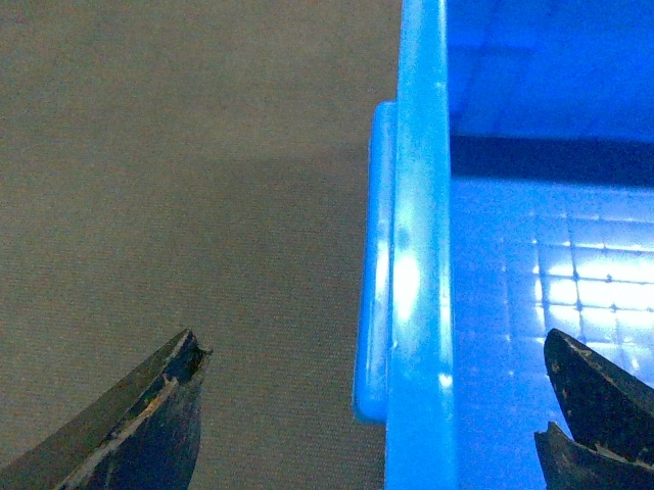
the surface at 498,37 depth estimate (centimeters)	23.1
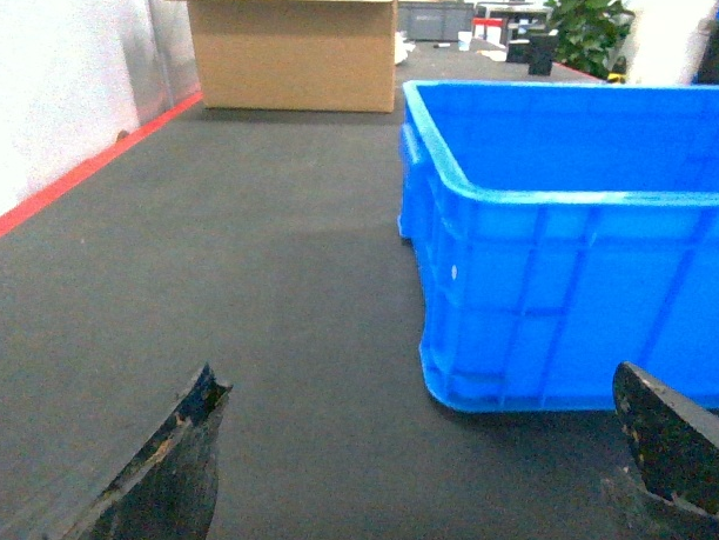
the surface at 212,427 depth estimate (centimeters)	9.5
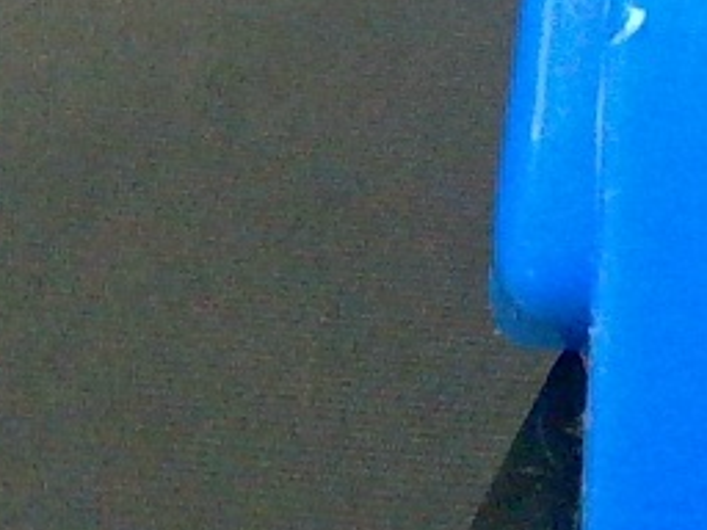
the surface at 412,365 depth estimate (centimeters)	31.5
